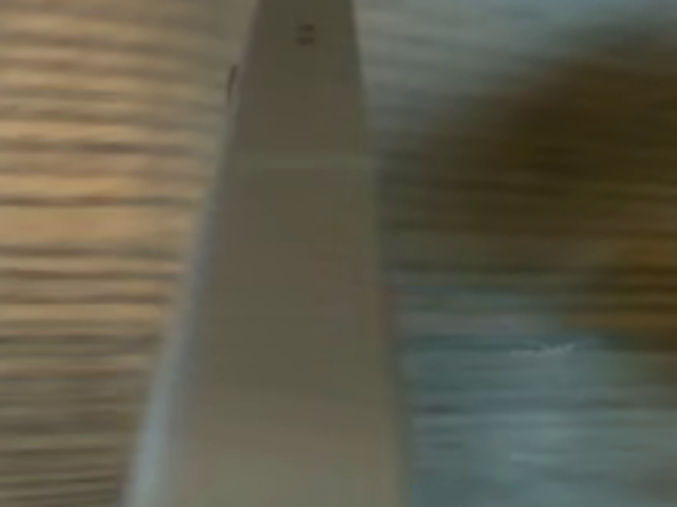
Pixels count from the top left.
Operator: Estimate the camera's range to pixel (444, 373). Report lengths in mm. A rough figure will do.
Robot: Approx. 139 millimeters.
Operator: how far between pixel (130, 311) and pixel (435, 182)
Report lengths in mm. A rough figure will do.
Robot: Approx. 40 millimeters.
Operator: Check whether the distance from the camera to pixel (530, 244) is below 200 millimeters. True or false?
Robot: True.
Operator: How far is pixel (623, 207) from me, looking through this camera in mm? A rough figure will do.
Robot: Approx. 138 millimeters.
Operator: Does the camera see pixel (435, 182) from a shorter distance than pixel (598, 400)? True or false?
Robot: True.
